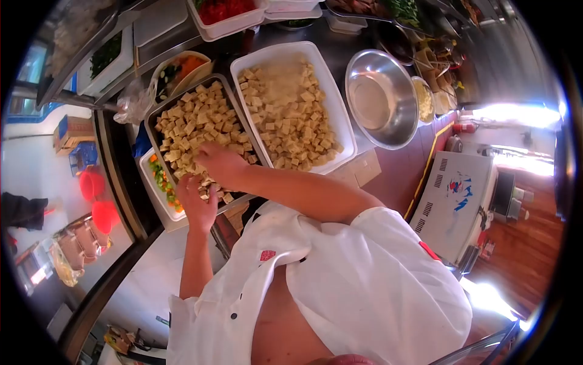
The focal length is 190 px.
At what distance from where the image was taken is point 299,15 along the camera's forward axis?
1.223 ft

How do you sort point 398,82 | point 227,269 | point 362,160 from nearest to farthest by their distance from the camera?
point 227,269 → point 398,82 → point 362,160

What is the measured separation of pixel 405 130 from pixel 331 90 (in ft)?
1.291

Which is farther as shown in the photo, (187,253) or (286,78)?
(286,78)

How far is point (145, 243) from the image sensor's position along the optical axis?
0.492 meters

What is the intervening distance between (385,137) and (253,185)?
1.771 ft

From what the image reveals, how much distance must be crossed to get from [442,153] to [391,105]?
195.3 centimetres

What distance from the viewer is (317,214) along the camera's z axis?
0.338 m

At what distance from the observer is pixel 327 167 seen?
1.774 ft

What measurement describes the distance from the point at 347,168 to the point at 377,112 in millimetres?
916

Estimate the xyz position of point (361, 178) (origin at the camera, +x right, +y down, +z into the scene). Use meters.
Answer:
(0.727, 0.045, 1.672)

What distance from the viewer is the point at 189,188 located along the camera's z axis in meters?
0.433

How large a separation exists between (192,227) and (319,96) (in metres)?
0.519

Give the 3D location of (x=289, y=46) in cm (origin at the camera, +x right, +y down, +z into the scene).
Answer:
(1.1, -36.6, 44.4)

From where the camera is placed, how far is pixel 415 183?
6.523 feet

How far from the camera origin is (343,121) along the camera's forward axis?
0.525 metres

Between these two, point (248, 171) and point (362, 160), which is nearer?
point (248, 171)

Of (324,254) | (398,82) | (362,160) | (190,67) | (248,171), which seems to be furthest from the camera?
(362,160)

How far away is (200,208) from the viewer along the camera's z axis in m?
0.417

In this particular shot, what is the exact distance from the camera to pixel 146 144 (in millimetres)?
528

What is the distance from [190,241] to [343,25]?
0.946 meters

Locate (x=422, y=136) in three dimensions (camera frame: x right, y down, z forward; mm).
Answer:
(1800, -494, 1935)
